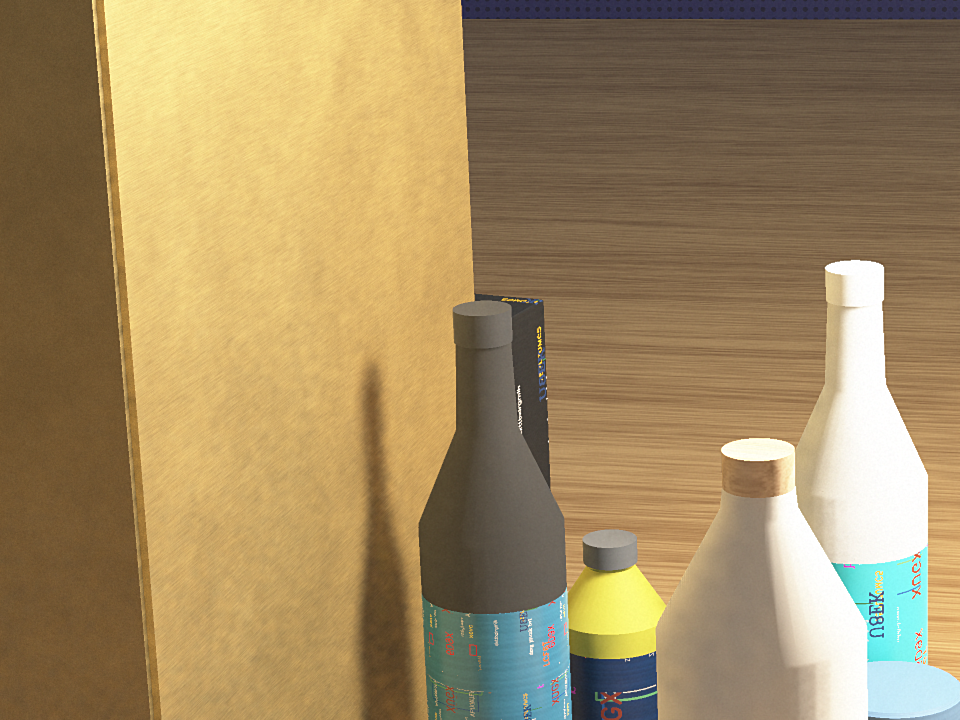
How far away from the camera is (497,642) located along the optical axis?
1436 millimetres

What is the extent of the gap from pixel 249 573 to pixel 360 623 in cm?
16.2

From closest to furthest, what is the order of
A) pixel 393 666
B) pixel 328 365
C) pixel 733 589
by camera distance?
pixel 733 589
pixel 328 365
pixel 393 666

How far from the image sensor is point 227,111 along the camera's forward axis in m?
1.260

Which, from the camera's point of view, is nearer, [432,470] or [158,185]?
[158,185]

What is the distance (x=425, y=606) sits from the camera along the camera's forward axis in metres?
1.458

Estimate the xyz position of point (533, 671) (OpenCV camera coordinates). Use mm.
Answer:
(27, 160, 1446)

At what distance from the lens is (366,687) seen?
1.474m

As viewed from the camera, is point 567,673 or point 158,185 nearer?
point 158,185

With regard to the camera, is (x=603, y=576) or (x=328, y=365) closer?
(x=328, y=365)

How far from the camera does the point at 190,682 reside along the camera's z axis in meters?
1.248

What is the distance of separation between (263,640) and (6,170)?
0.935ft

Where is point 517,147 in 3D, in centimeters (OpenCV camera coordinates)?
(4.4, -24.7, 326.6)

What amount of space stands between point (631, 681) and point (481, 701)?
0.125 m

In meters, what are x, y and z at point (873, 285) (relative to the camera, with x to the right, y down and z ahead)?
(0.205, -0.039, 1.462)

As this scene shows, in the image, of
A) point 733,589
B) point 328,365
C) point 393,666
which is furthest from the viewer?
point 393,666

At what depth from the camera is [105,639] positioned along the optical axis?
1212 millimetres

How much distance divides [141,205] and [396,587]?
0.398m

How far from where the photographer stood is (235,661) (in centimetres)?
129.8

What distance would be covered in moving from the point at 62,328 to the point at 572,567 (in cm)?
79.7

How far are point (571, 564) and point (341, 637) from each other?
510mm

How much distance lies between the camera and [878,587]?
4.863 feet

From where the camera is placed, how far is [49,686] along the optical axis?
1.228m
